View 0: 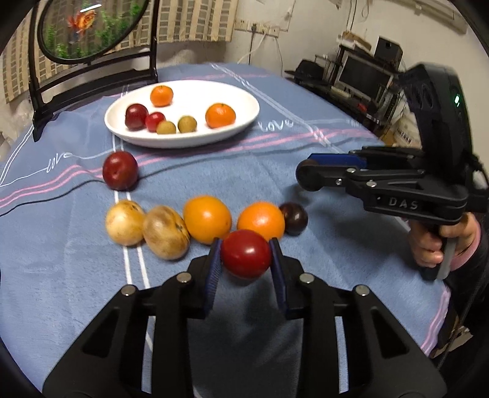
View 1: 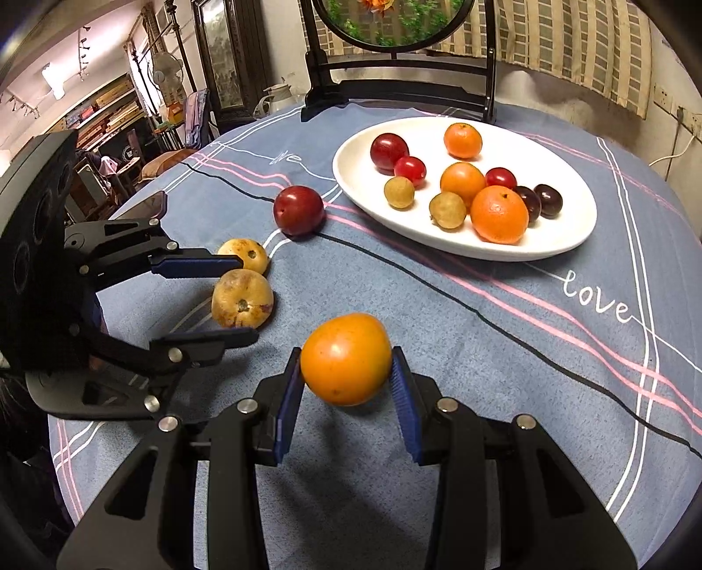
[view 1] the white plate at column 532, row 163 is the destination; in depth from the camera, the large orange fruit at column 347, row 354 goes farther
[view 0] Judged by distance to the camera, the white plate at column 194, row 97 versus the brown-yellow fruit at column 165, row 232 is farther.
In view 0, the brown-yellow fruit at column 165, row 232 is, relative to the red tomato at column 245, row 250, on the left.
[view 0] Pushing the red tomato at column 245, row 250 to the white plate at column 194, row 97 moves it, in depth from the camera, farther
